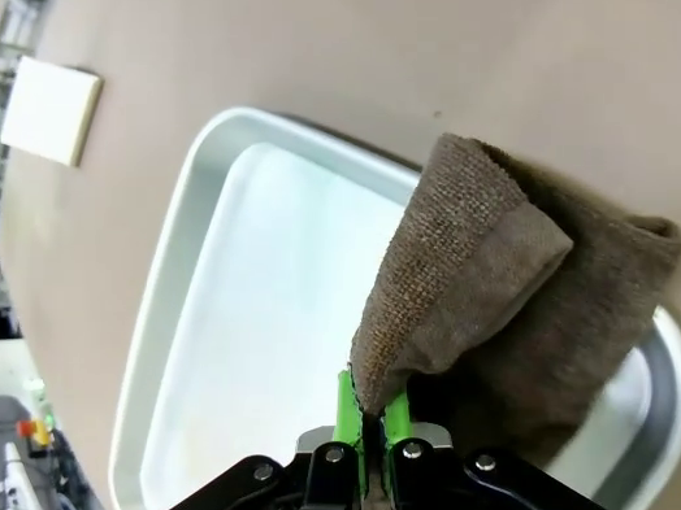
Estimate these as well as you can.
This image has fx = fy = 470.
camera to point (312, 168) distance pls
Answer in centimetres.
25.4
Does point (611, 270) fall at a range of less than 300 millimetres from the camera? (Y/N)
Y.
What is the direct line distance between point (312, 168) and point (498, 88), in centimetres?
10.7
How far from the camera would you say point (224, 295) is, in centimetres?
29.5
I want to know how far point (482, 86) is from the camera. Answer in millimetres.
198
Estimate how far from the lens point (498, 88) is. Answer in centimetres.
19.3
